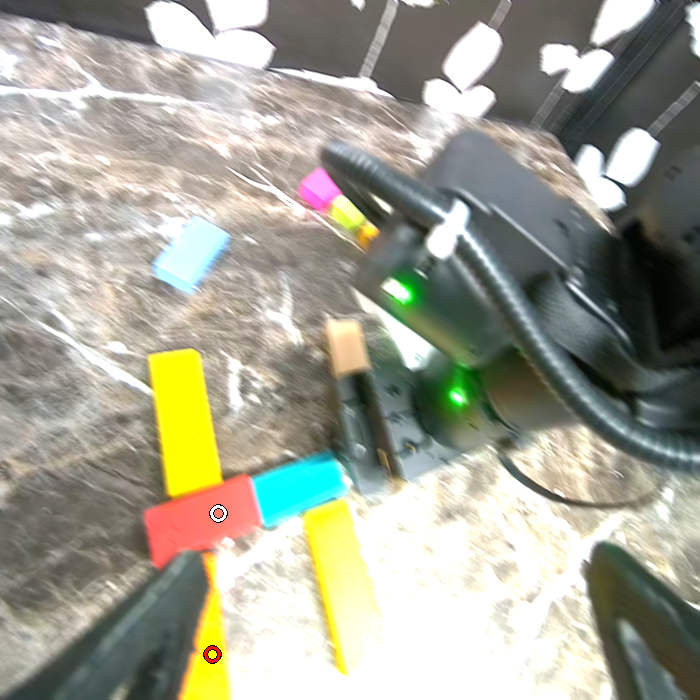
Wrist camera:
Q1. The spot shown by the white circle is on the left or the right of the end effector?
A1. The spot shown by the white circle? left.

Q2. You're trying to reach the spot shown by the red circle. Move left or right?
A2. The spot shown by the red circle? left.

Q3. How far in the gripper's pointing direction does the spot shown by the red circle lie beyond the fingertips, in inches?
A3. 2.2 inches along the approach axis.

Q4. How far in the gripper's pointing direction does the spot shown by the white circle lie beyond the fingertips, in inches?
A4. 4.2 inches or so.

